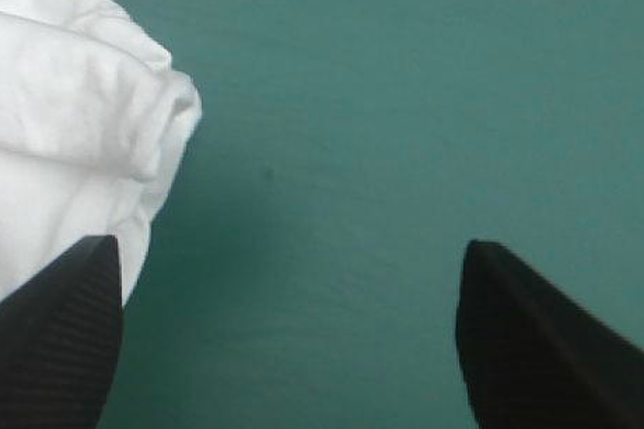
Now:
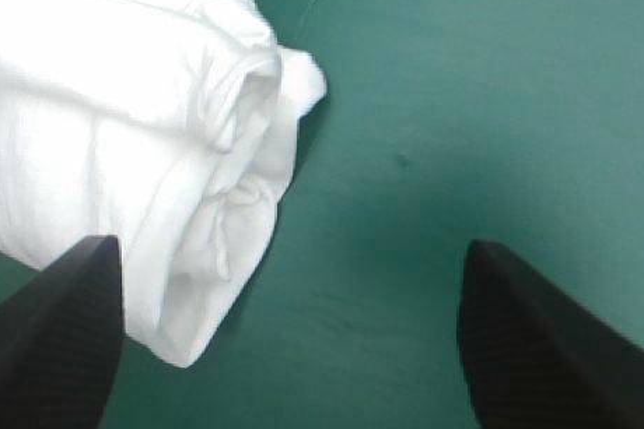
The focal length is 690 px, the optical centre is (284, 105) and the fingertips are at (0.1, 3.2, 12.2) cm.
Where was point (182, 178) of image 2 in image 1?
[86, 211]
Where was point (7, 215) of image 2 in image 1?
out of view
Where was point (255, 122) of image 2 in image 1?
[162, 147]
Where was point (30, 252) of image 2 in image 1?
out of view
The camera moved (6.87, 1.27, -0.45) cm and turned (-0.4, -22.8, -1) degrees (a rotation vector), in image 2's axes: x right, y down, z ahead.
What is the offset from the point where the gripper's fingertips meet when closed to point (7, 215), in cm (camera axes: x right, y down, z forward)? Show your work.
Same point in image 1: out of view, so can't triangulate
Estimated depth ≈ 26.5 cm
Right of the camera = (x - centre x) * depth / focal length = (7 - 284) * 26.5 / 690 = -10.6 cm
Down from the camera = (y - centre y) * depth / focal length = (215 - 105) * 26.5 / 690 = 4.2 cm
Offset = (right, down, depth) - fingertips = (-10.6, 4.2, 26.5) - (0.1, 3.2, 12.2) = (-10.7, 1.0, 14.3) cm
Between the fingers? no
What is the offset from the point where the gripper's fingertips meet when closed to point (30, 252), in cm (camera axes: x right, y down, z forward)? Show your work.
Same point in image 1: out of view, so can't triangulate
Estimated depth ≈ 26.0 cm
Right of the camera = (x - centre x) * depth / focal length = (30 - 284) * 26.0 / 690 = -9.6 cm
Down from the camera = (y - centre y) * depth / focal length = (252 - 105) * 26.0 / 690 = 5.5 cm
Offset = (right, down, depth) - fingertips = (-9.6, 5.5, 26.0) - (0.1, 3.2, 12.2) = (-9.7, 2.3, 13.8) cm
Between the fingers? no
